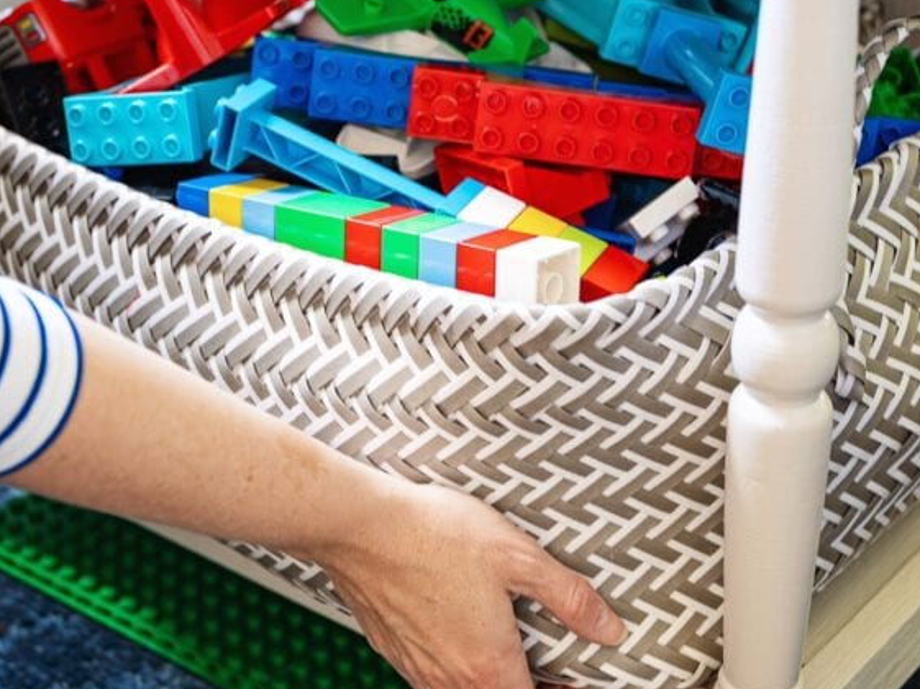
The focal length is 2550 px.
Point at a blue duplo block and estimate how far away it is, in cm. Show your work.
Location: (305, 153)
Endpoints: (217, 115), (448, 212)
Size in pixels = √((448 − 217)² + (212 − 115)²) = 251 px
Physical size ≈ 13.1 cm
Depth = focal length × physical size / size in pixels = 2550 × 13.1 / 251 = 133.1 cm
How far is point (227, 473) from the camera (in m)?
1.12
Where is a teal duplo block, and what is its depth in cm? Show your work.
Location: (146, 123)
Endpoints: (69, 140), (243, 79)
Size in pixels = √((243 − 69)² + (140 − 79)²) = 184 px
Physical size ≈ 9.9 cm
Depth = focal length × physical size / size in pixels = 2550 × 9.9 / 184 = 137.2 cm
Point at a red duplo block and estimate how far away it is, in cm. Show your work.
Location: (587, 128)
Endpoints: (478, 115), (694, 143)
Size in pixels = √((694 − 478)² + (143 − 115)²) = 218 px
Physical size ≈ 11.2 cm
Depth = focal length × physical size / size in pixels = 2550 × 11.2 / 218 = 131.0 cm
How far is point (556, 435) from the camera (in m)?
1.19
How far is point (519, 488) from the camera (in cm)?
119.9
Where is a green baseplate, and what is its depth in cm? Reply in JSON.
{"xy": [240, 640], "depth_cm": 144.9}
